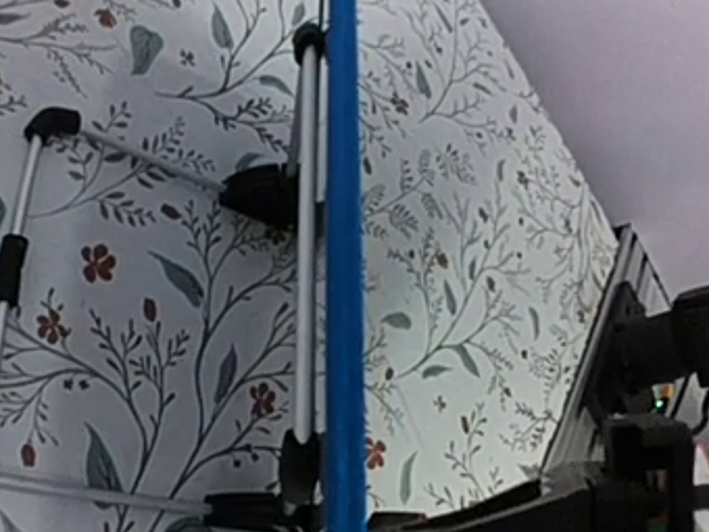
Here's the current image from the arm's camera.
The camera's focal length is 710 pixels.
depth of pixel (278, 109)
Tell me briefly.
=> Pixel (278, 109) lies at roughly 39.2 centimeters from the camera.
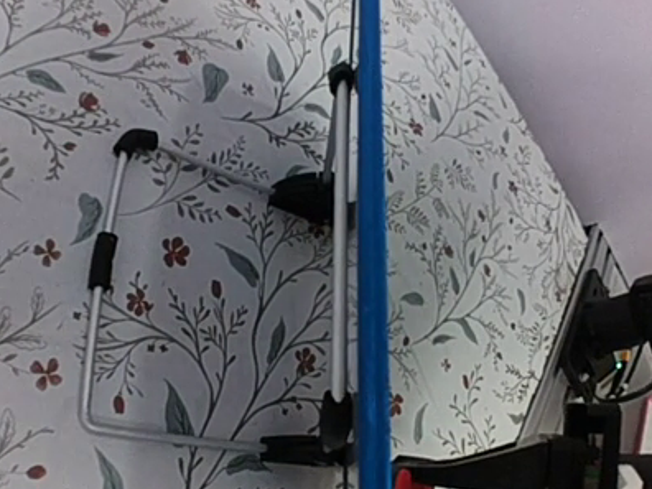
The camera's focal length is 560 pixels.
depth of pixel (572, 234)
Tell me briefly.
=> Pixel (572, 234) lies at roughly 66.1 centimeters from the camera.
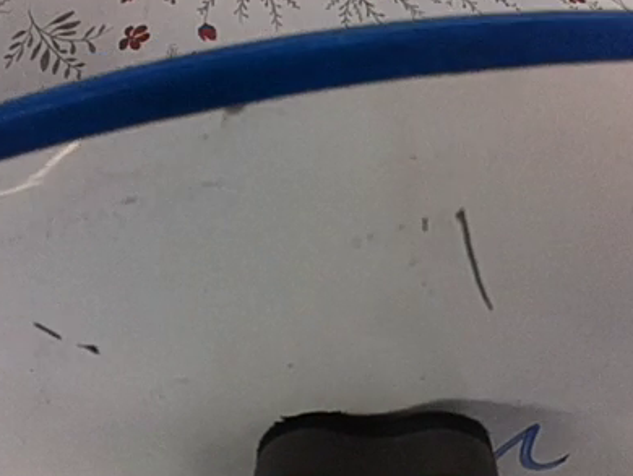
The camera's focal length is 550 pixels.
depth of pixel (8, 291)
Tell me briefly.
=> Pixel (8, 291) lies at roughly 6.4 centimeters from the camera.
